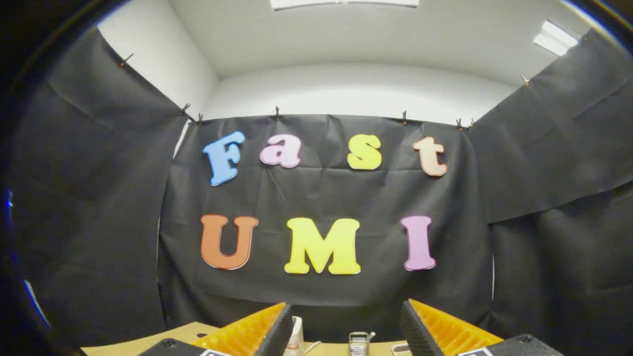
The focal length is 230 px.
Is the spot at pixel (288, 178) at less than 80 centimeters from the camera?
no
What is the depth value of the spot at pixel (193, 221)?
119.3 centimeters
How far is the flat round coaster located at (402, 350) from me, looking through this camera?
56.4 centimeters
How far apart are the spot at pixel (193, 221) and the flat round coaster located at (402, 350) in real space, point to point?
128.1 centimeters
Compare the depth of the spot at pixel (283, 57) and the spot at pixel (492, 292); which is closer to the camera?
the spot at pixel (492, 292)
Tell me which of the spot at pixel (385, 299) and the spot at pixel (168, 225) sits nearer to the lens.
the spot at pixel (385, 299)
